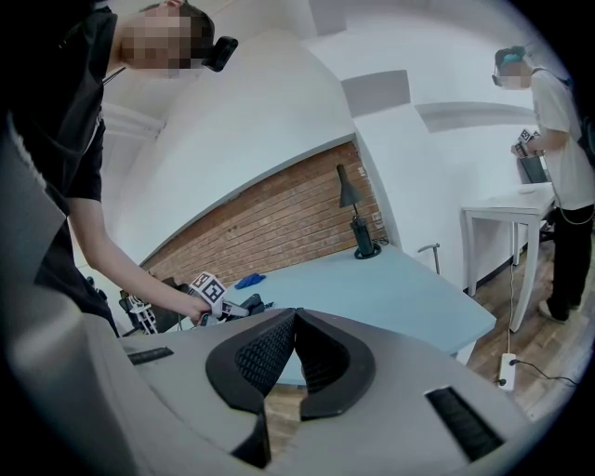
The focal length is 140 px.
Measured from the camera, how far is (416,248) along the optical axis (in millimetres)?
637

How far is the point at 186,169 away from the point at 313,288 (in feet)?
4.603

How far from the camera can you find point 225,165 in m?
0.891

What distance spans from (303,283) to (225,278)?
36.94 inches

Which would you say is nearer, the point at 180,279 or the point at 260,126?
the point at 260,126

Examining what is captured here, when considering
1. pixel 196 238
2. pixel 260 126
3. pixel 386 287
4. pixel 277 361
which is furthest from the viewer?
pixel 196 238

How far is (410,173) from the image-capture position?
587mm

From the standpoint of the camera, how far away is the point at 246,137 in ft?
2.687

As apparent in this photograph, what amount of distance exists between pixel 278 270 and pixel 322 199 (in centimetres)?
60.2

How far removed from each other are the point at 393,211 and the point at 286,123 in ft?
2.700

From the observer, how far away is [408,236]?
64.2 cm

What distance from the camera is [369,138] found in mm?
614

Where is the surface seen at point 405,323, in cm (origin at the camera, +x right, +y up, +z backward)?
(22.6, -18.2, -22.7)

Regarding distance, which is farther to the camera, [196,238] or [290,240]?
[196,238]

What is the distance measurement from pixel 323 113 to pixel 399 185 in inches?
23.95

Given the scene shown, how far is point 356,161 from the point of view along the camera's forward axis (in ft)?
2.684

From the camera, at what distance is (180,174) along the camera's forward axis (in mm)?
1013

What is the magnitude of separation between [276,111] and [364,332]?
1132 millimetres

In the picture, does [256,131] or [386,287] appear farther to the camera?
[256,131]

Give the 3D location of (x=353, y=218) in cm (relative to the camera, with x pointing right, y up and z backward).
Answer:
(26.5, 9.2, -64.7)

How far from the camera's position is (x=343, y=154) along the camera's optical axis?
829 millimetres

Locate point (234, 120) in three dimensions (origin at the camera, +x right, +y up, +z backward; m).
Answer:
(-0.474, 0.869, -0.818)

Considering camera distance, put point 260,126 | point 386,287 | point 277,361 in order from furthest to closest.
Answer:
point 260,126
point 386,287
point 277,361
